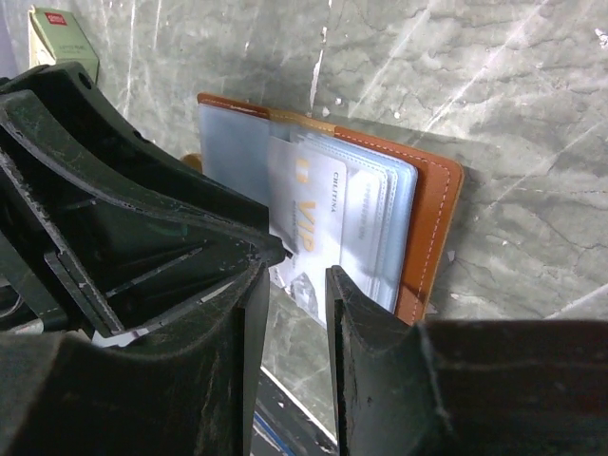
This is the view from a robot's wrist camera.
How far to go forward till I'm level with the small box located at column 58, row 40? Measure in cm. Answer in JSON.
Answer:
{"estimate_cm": 21.8}
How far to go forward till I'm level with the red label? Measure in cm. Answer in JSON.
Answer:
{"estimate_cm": 23.9}
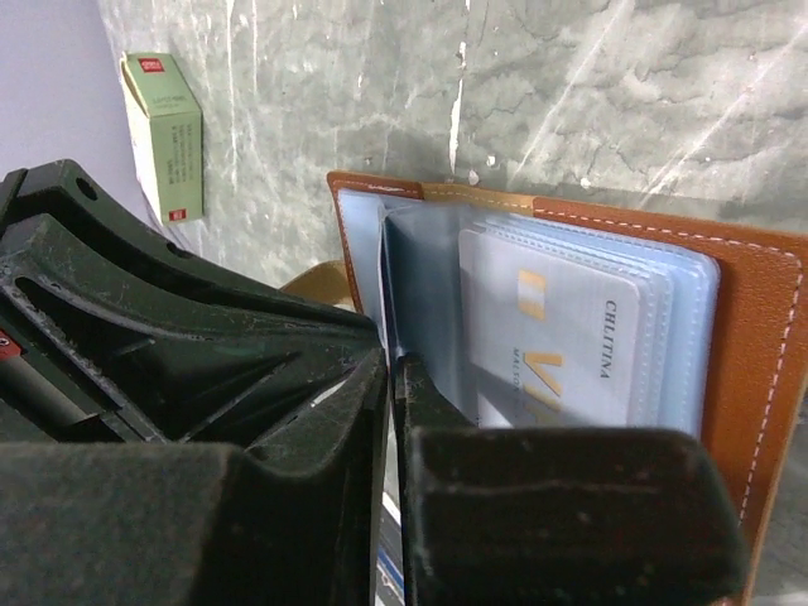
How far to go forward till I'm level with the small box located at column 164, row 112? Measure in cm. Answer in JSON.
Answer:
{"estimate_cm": 19.7}
